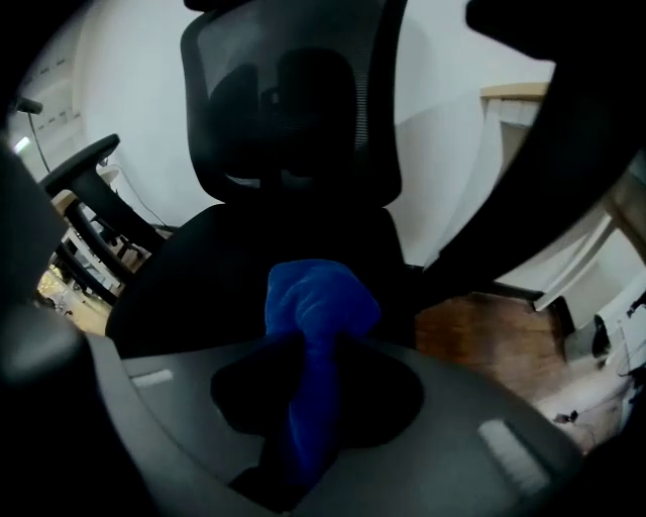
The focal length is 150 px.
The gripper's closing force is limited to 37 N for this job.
Give me the depth of the blue cloth at [318, 298]. Round it.
11 centimeters
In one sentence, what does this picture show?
A wide-angle view shows a bunched blue cloth between the dark jaws of a gripper, in front of a black office chair in a white-walled room.
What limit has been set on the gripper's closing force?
The closing force is limited to 37 N.
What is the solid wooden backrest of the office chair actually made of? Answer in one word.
Mesh
distance camera pixel [333, 314]
Round it.
10 centimeters
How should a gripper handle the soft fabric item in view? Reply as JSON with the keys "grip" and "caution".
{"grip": "pinch a bunched fold between the jaws", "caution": "keep loose fabric from snagging on the chair"}
